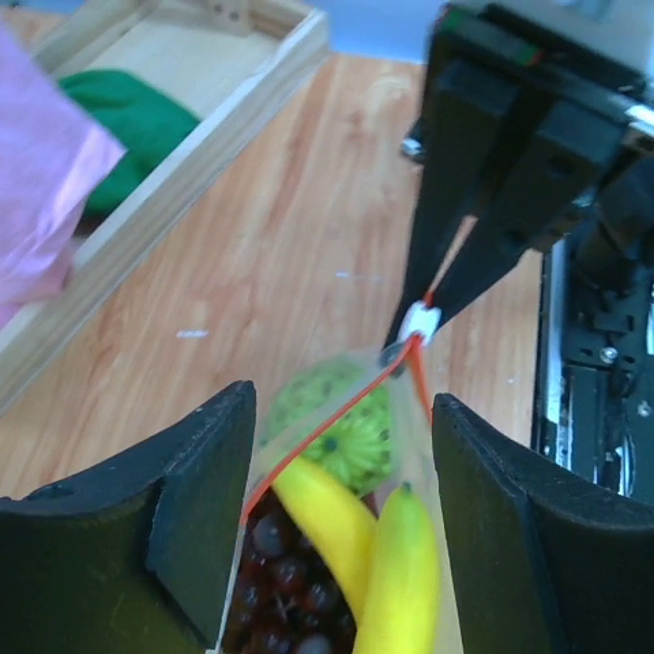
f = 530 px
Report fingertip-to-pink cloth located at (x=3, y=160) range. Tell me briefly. Estimated at 20.4 cm.
